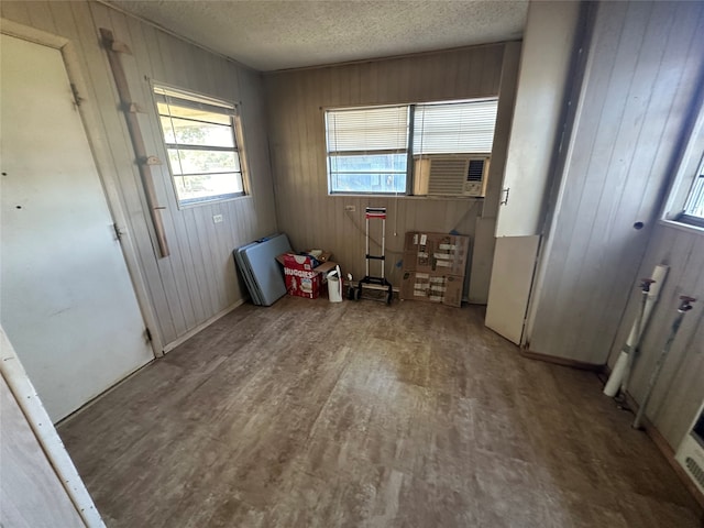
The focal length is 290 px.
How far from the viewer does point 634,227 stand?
6.24 ft

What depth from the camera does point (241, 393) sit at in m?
2.09

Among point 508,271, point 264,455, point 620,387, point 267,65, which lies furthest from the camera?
point 267,65

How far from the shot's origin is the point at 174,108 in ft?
8.22

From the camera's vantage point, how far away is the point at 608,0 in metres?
1.65

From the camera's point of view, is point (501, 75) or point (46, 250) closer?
point (46, 250)

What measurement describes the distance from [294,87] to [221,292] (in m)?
2.52

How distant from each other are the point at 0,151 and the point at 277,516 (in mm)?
2384

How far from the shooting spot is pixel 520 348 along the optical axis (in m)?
2.51

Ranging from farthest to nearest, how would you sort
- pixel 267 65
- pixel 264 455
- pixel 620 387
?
pixel 267 65, pixel 620 387, pixel 264 455

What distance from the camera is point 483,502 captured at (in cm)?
140

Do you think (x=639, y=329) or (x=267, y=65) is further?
(x=267, y=65)

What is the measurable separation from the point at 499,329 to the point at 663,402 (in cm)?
116

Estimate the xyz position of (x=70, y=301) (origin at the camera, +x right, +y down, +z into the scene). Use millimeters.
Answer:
(-1860, 251, 1890)

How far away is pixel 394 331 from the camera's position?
112 inches

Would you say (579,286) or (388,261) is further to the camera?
(388,261)

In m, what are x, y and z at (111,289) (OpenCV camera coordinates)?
(-1.79, 0.19, 2.12)

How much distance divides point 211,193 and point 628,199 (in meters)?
3.47

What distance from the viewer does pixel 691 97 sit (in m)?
1.63

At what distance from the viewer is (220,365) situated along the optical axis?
2.39m

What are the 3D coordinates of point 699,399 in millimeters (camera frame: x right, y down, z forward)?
(1755, 687, 1444)

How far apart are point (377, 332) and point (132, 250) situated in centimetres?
219

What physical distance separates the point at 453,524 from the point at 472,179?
2837 millimetres
